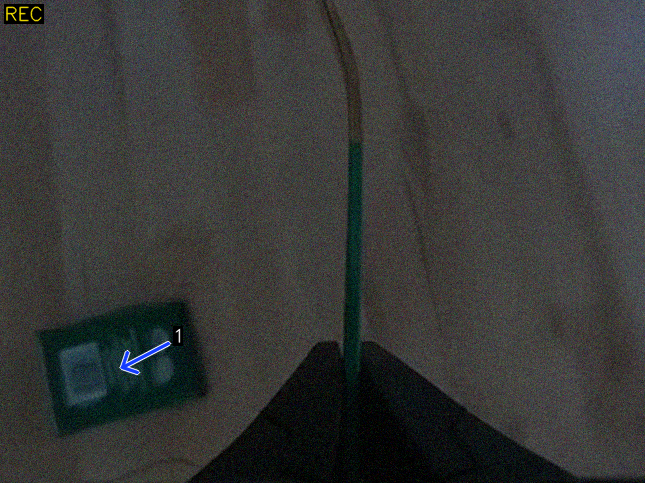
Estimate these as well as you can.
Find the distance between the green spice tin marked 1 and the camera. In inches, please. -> ~11.6 inches
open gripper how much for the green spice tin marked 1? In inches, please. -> ~3.1 inches
